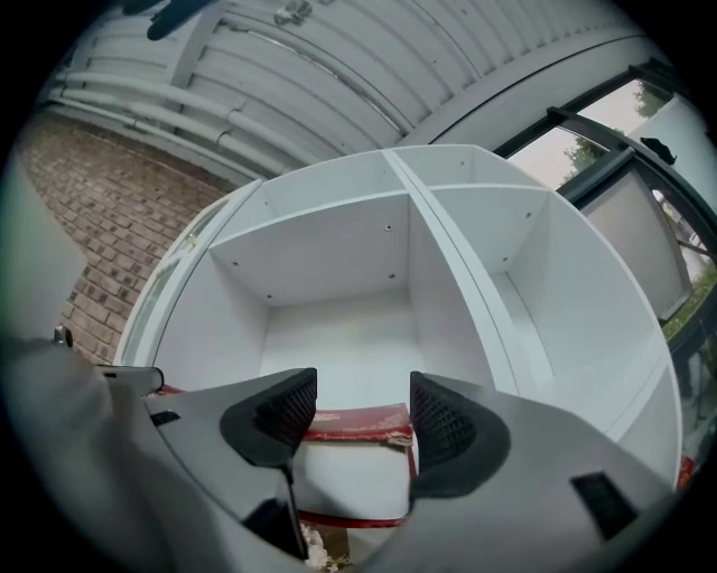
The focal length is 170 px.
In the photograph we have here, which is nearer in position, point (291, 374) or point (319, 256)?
point (291, 374)

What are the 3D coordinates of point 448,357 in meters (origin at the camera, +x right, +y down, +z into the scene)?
(0.103, 0.084, 0.179)

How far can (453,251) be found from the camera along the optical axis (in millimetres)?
157

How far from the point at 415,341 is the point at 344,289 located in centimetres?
20.5

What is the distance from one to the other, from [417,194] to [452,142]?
1475 millimetres

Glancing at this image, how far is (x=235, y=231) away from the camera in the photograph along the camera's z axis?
0.358 m

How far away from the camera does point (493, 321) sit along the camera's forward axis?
0.110m

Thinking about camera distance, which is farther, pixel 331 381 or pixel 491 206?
pixel 331 381

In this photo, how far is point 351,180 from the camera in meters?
0.495

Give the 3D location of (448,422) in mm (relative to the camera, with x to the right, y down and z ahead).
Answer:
(41, 64, 62)

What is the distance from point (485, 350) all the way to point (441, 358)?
117mm

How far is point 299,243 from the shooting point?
0.982ft

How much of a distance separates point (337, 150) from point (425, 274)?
1572 millimetres

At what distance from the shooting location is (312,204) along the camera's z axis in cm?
54.6

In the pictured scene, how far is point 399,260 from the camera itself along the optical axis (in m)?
0.346

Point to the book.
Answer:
(347, 426)

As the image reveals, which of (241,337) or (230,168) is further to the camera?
(230,168)

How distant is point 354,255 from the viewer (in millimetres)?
331
